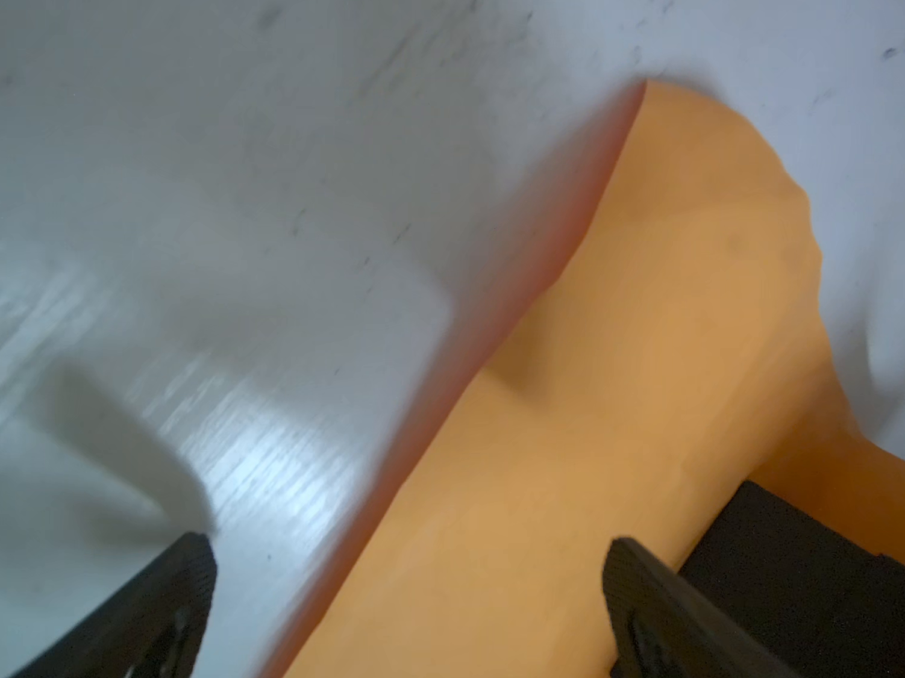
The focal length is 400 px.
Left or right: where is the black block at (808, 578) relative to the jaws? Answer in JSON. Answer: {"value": "right"}
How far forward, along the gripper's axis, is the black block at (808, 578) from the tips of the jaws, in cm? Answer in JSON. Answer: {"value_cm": 5.4}
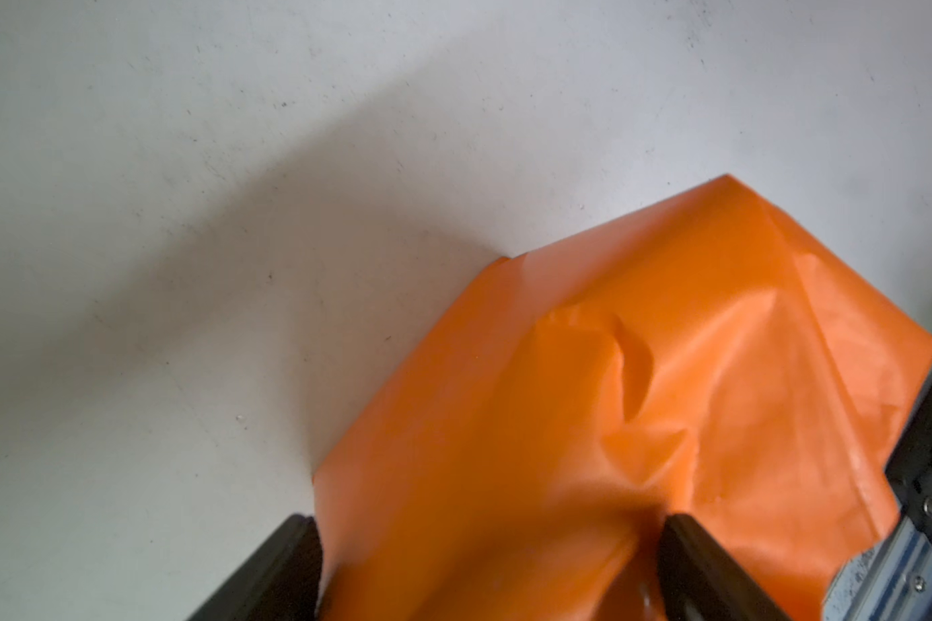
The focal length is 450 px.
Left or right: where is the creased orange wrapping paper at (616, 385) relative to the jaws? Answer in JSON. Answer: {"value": "right"}
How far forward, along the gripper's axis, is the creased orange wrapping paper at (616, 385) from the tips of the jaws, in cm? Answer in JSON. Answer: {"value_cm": 0.7}
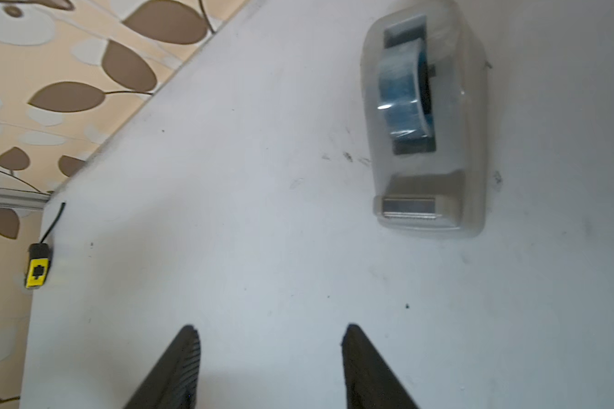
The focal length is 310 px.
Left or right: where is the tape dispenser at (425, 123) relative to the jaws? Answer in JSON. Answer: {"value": "right"}
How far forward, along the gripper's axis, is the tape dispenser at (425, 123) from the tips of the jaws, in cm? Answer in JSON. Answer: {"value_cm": 8.7}
